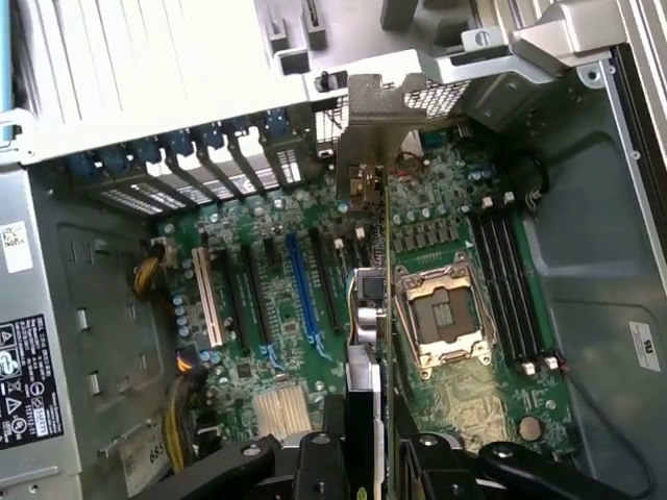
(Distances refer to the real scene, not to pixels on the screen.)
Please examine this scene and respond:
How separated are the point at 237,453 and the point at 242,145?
0.695 ft

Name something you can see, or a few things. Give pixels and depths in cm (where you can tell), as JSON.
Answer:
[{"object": "gpu", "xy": [367, 302]}, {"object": "socket", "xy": [443, 314], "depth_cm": 36.3}]

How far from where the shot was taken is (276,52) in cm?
35.4

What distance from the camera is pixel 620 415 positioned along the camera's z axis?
11.59 inches

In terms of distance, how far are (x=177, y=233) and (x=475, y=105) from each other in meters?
0.272

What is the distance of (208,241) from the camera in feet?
1.202

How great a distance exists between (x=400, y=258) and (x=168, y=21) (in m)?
0.333

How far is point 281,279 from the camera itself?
0.366 m

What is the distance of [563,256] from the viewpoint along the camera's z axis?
1.066 feet

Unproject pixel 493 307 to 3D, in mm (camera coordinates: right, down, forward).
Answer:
(143, 47, 363)

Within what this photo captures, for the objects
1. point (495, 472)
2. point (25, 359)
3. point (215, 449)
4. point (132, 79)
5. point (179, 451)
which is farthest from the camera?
point (132, 79)

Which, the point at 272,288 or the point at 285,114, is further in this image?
the point at 272,288

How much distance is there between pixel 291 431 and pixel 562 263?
26.5cm

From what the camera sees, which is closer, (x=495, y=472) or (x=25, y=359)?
(x=495, y=472)

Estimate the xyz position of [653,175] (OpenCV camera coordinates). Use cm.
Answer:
(17.6, -4.3, 22.2)

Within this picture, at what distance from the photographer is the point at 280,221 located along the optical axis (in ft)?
1.219

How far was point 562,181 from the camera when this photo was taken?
30.4 centimetres

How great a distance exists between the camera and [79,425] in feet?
0.709
